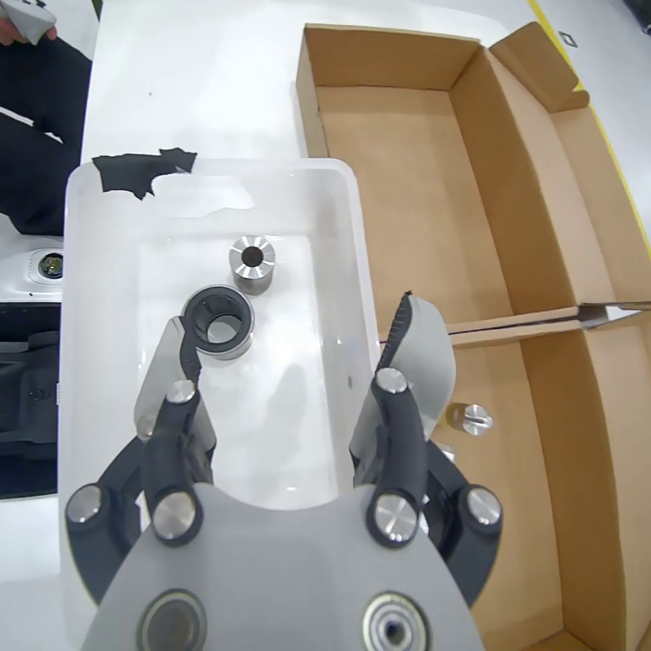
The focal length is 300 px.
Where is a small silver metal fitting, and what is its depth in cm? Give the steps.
Pixel: (468, 420)
Edge pixels: (464, 432), (474, 404)
Apparent span = √((474 - 464)² + (432 - 404)²) = 30 px
True span ≈ 2.5 cm
Distance from the camera = focal length × true span / apparent span = 300 × 2.5 / 30 = 25.0 cm
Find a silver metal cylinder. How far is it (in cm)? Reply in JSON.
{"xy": [252, 263], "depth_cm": 24.5}
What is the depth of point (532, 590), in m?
0.26
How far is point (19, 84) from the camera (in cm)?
39.9
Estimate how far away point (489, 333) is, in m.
0.24
